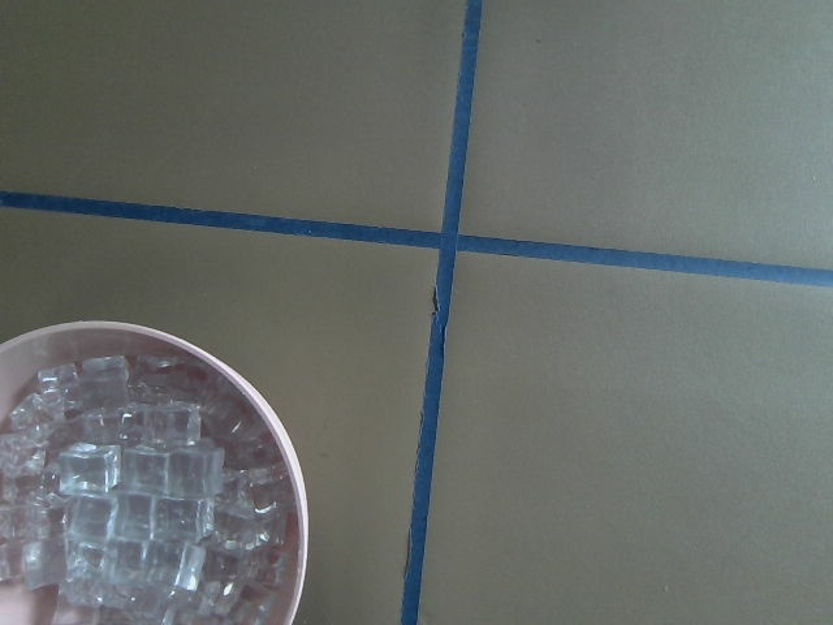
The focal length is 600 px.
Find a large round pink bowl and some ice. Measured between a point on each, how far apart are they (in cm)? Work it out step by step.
Large round pink bowl: at (54, 345), depth: about 30.2 cm
Ice: at (91, 468), depth: about 31.6 cm
Difference in the image plane: about 6.6 cm
Depth difference = 31.6 - 30.2 = 1.4 cm
Straight-line distance = sqrt(difference in the image plane^2 + depth difference^2) = sqrt(6.6^2 + 1.4^2) = 6.7 cm
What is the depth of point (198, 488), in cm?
31.6
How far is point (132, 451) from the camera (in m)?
0.319
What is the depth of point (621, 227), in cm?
37.5
